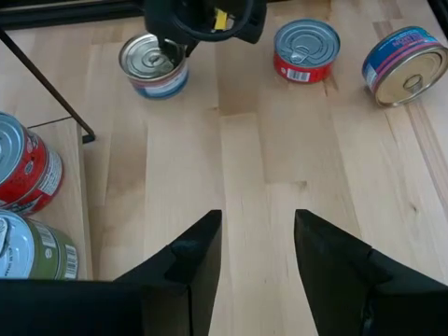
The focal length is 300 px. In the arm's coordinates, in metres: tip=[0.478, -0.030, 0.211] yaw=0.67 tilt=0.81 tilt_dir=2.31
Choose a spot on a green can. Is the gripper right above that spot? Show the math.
Green can: pixel (0, 246)
Going straight down, the gripper lands at: (258, 284)
Offset right in the picture ≈ -0.194 m
Offset up in the picture ≈ 0.016 m
Picture right, in the arm's axes = (cos(yaw), sin(yaw)) = (cos(0.67), sin(0.67)) = (0.784, 0.621)
Picture up, in the arm's axes = (-sin(yaw), cos(yaw)) = (-0.621, 0.784)
Move = offset right × picture right + offset up × picture up = -0.194 × (0.784, 0.621) + 0.016 × (-0.621, 0.784) = (-0.162, -0.108) m
Target = tip + move = (0.478, -0.030) + (-0.162, -0.108) = (0.316, -0.138) m
Length of the move = √((-0.162)² + (-0.108)²) = 0.195 m
Lined up (within 0.02 m)? 0.195 ≥ 0.02, so no
